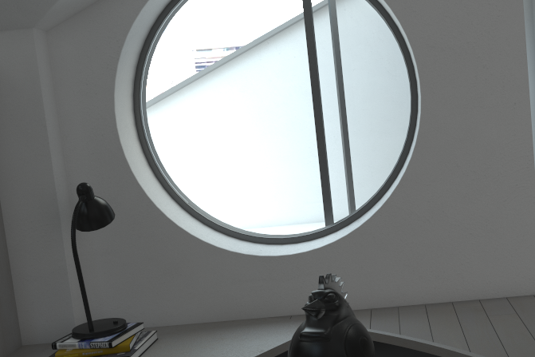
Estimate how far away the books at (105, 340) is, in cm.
310.7
